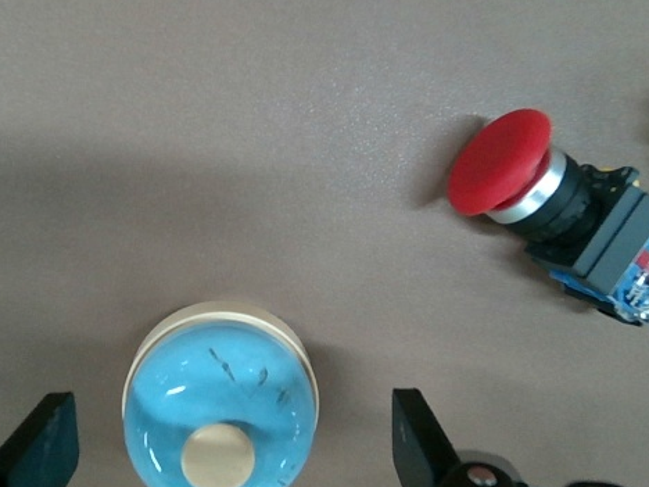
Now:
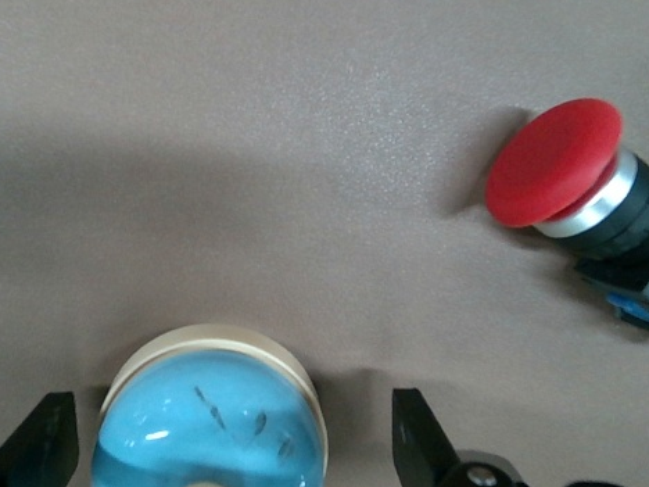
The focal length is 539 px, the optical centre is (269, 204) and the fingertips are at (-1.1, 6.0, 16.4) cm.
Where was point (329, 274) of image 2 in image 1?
[318, 257]
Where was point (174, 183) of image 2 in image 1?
[186, 183]
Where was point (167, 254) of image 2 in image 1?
[181, 243]
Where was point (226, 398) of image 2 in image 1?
[235, 357]
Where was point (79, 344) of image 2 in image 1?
[106, 320]
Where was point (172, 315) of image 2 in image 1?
[187, 293]
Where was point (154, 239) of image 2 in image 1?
[171, 230]
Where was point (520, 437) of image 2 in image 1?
[482, 394]
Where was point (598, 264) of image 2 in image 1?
[540, 245]
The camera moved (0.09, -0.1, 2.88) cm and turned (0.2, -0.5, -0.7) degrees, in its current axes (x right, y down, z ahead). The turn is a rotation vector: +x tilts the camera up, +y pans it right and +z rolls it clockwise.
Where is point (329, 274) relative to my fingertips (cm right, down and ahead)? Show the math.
In image 1: (318, 257)
Lens distortion: small
With the camera's turn undone = (318, 257) rotated by (-0.2, 0.5, 0.7) degrees = (322, 260)
Disparity in y = 260 - 274 = -14 px
Pixels from centre = 260 - 204 = 56 px
Depth = (focal length * move down - pixels from centre * move ahead) / disparity = (539 * (-0.1) - 56 * 2.88) / (-14) = (-53.9 - 161.28) / (-14) = -215.18 / (-14) = 15.4 cm
Right of the camera = (x - centre x) * depth / focal length = (329 - 269) * 15.4 / 539 = 1.7 cm
Down from the camera = (y - centre y) * depth / focal length = (274 - 204) * 15.4 / 539 = 2.0 cm
From the fingertips = (right, down, depth) - fingertips = (1.7, 2.0, 15.4) - (-1.1, 6.0, 16.4) = (2.8, -4.0, -1.0) cm
If I closed now, would that point be between the fingertips? no
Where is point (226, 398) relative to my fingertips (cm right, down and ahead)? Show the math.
In image 1: (235, 357)
Lens distortion: small
With the camera's turn undone = (235, 357) rotated by (-0.2, 0.5, 0.7) degrees = (238, 359)
Disparity in y = 359 - 398 = -39 px
Pixels from centre = 359 - 204 = 155 px
Depth = (focal length * move down - pixels from centre * move ahead) / disparity = (539 * (-0.1) - 155 * 2.88) / (-39) = (-53.9 - 446.4) / (-39) = -500.3 / (-39) = 12.8 cm
Right of the camera = (x - centre x) * depth / focal length = (226 - 269) * 12.8 / 539 = -1.0 cm
Down from the camera = (y - centre y) * depth / focal length = (398 - 204) * 12.8 / 539 = 4.6 cm
From the fingertips = (right, down, depth) - fingertips = (-1.0, 4.6, 12.8) - (-1.1, 6.0, 16.4) = (0.1, -1.4, -3.6) cm
If I closed now, would that point be between the fingertips? maybe
